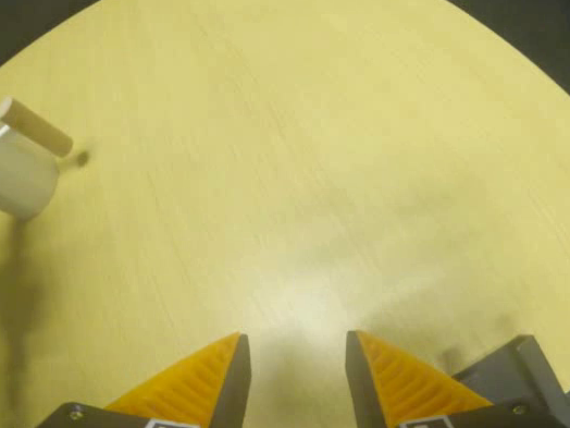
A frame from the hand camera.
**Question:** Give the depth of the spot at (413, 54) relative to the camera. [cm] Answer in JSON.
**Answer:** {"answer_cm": 26.7}

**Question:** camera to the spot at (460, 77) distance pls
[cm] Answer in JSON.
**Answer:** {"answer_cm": 24.9}

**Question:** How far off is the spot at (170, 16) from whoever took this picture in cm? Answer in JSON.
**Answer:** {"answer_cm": 36.8}

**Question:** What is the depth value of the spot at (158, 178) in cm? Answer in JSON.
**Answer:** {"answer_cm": 26.8}

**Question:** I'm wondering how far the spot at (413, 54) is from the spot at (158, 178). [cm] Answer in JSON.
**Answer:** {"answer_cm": 25.2}

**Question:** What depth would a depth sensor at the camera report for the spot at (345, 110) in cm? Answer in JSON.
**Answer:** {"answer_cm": 25.7}

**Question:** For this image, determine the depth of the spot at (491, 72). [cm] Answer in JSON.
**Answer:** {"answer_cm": 24.5}

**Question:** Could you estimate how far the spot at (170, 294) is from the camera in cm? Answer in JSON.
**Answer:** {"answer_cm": 22.9}

